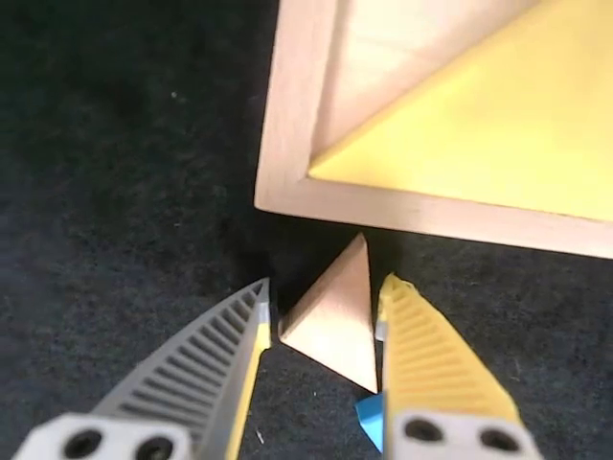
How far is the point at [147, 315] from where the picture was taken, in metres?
0.117 metres

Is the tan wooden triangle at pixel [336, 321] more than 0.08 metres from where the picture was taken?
yes

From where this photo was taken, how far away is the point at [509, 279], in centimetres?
11.2 centimetres

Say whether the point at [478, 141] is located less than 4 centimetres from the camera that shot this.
no

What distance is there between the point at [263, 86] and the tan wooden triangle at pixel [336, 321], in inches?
2.4 inches

